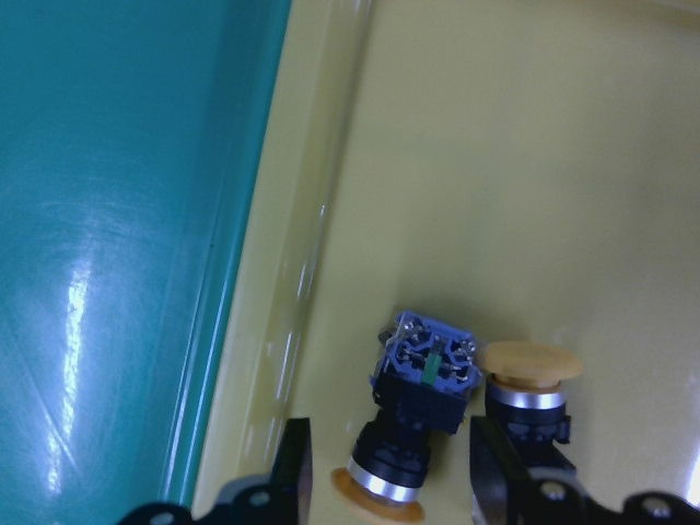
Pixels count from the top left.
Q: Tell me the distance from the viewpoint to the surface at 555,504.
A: It's 10.6 centimetres away.
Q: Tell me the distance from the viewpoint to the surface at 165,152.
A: It's 20.3 centimetres away.
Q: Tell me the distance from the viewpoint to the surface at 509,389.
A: It's 18.1 centimetres away.
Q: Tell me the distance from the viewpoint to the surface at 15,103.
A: It's 20.0 centimetres away.
